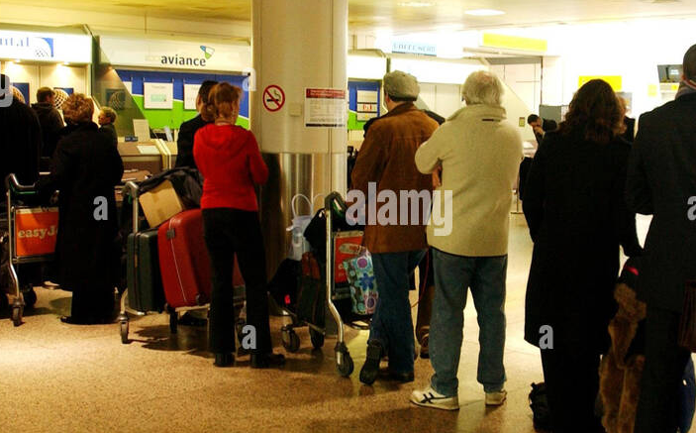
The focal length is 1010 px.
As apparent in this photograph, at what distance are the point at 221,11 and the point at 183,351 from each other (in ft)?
46.3

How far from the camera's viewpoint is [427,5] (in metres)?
18.5

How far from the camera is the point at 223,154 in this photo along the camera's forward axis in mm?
6104

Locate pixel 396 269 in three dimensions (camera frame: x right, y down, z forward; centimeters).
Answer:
(27, 30, 565)

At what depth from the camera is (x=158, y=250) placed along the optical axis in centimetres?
672

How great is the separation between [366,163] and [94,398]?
1.96 metres

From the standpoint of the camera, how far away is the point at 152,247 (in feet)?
22.1

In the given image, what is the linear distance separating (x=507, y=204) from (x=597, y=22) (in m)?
17.4

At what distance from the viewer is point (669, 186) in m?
3.71

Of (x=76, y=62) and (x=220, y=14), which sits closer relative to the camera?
(x=76, y=62)

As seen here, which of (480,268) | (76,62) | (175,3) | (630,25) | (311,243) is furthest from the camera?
(630,25)

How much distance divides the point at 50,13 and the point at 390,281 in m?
15.8

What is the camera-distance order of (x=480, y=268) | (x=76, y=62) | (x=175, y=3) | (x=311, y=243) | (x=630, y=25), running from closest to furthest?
(x=480, y=268) → (x=311, y=243) → (x=76, y=62) → (x=175, y=3) → (x=630, y=25)

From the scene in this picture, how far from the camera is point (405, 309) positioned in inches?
227

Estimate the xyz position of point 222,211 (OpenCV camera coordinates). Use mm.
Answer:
(-753, -28, 6122)

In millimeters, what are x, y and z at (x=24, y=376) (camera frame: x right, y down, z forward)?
(-1894, 937, 5990)

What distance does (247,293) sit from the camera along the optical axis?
6.24 metres

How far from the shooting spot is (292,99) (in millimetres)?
7108

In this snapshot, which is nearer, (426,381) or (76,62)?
(426,381)

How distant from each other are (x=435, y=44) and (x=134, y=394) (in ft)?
70.3

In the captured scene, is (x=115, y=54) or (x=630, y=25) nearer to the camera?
(x=115, y=54)

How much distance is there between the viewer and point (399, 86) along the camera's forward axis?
18.9 ft

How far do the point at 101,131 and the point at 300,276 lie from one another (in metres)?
2.17
